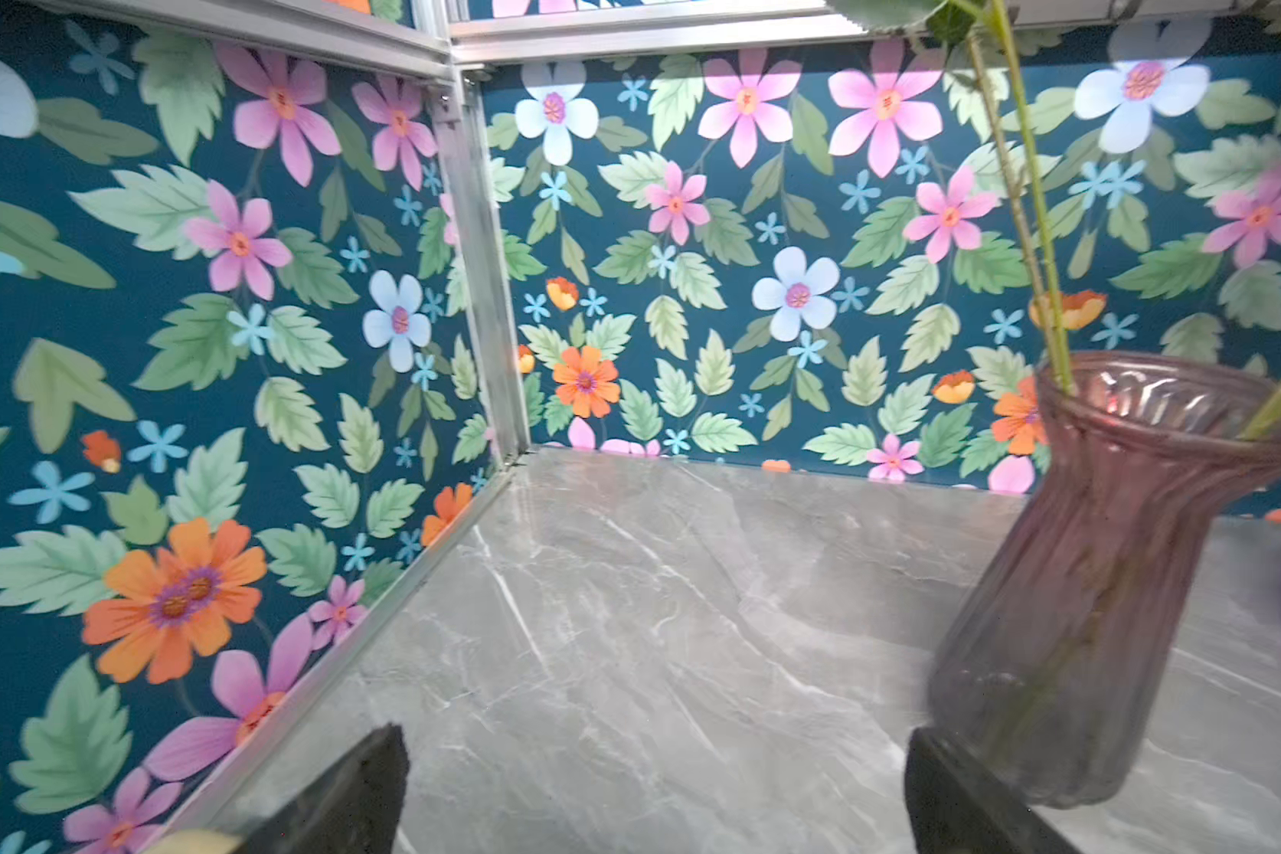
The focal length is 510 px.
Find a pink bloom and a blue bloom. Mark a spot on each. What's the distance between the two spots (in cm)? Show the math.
Pink bloom: at (880, 93), depth ≈ 45.1 cm
Blue bloom: at (53, 492), depth ≈ 26.9 cm
Difference across the image ≈ 60.6 cm
Depth difference = 45.1 − 26.9 = 18.2 cm
Distance = √(difference across the image² + depth difference²) = √(60.6² + 18.2²) = 63.3 cm
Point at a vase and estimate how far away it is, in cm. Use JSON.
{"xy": [1049, 662], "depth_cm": 25.2}
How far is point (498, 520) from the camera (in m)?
0.521
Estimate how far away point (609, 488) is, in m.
0.569
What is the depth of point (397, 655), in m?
0.380
